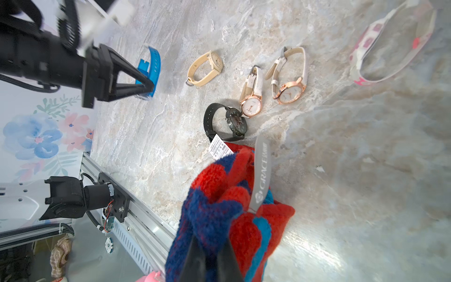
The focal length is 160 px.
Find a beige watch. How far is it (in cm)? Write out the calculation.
Pixel: (249, 87)
Edges: (250, 117), (251, 68)
Size in pixels = sqrt((251 - 250)^2 + (117 - 68)^2) = 49 px
Physical size ≈ 6.9 cm
Depth = focal length * physical size / size in pixels = 160 * 6.9 / 49 = 22.5 cm
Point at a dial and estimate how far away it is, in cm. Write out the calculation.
Pixel: (251, 108)
Edges: (242, 110), (261, 103)
Size in pixels = sqrt((261 - 242)^2 + (110 - 103)^2) = 20 px
Physical size ≈ 2.8 cm
Depth = focal length * physical size / size in pixels = 160 * 2.8 / 20 = 22.4 cm
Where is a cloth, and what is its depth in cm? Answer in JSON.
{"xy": [215, 217], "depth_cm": 7.3}
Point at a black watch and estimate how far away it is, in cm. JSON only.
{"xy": [235, 120], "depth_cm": 23.3}
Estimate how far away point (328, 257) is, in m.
0.175
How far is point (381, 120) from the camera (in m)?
0.159
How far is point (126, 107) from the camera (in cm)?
47.8
